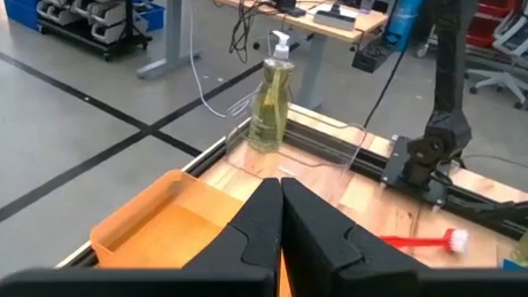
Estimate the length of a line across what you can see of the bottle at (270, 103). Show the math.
Actual span ≈ 24.2 cm
Opposite edges: (263, 152), (282, 33)
Span in pixels = √((282 - 263)² + (152 - 33)²) = 121 px
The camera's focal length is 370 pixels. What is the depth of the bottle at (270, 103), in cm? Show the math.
Distance = focal length × actual span / span in pixels = 370 × 24.2 / 121 = 74.0 cm
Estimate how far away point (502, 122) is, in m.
3.151
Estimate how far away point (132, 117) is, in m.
2.378
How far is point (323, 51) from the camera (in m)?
2.470
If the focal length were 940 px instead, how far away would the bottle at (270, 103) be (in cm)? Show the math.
Distance = focal length × actual span / span in pixels = 940 × 24.2 / 121 = 188.0 cm
